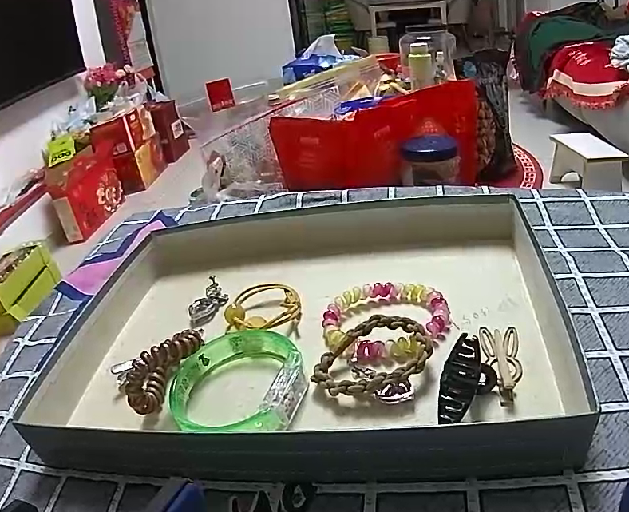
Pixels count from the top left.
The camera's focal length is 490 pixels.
The z-distance from the camera to the point at (90, 478) is 22.4 centimetres.
Between the point at (347, 284) and the point at (394, 17), the greater distance from the camera belongs to the point at (394, 17).
The actual distance between the point at (365, 35) and the point at (470, 209) is close to 564.8 centimetres.
The actual distance between the point at (394, 17) and the point at (347, 284) is close to 579.3 centimetres.
Looking at the point at (365, 35) and the point at (470, 209), what sits nearer the lens is the point at (470, 209).
The camera's distance to the point at (596, 256) comes out to 30.7 centimetres.
The depth at the point at (132, 49) is 336.9 centimetres.
